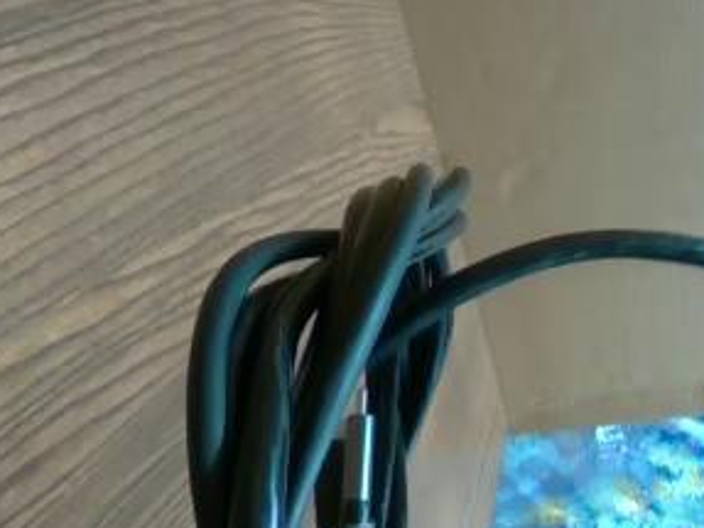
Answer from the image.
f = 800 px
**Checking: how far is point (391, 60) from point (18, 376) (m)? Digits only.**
0.655

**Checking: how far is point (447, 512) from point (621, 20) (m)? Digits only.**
0.540

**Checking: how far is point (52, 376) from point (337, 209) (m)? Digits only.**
0.338

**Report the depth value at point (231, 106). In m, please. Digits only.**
0.445

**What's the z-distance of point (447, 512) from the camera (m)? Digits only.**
0.689

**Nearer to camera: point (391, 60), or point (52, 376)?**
point (52, 376)

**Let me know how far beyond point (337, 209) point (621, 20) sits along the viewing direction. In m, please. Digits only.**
0.306

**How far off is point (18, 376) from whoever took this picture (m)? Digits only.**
0.244

